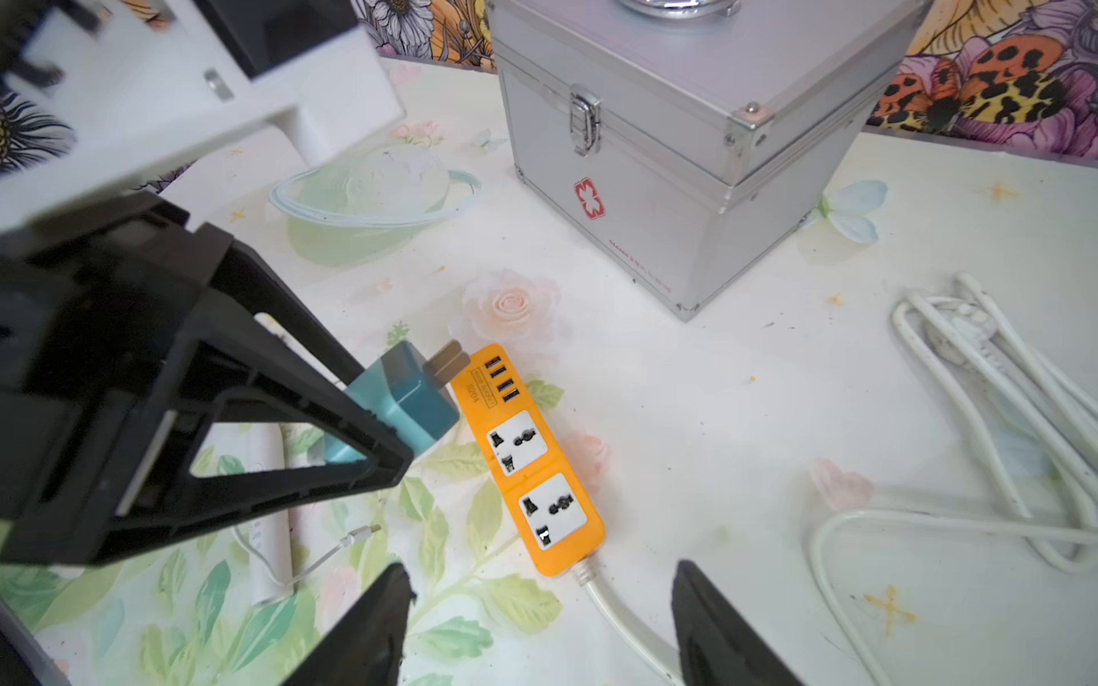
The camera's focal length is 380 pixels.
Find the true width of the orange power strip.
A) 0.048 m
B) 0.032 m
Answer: A) 0.048 m
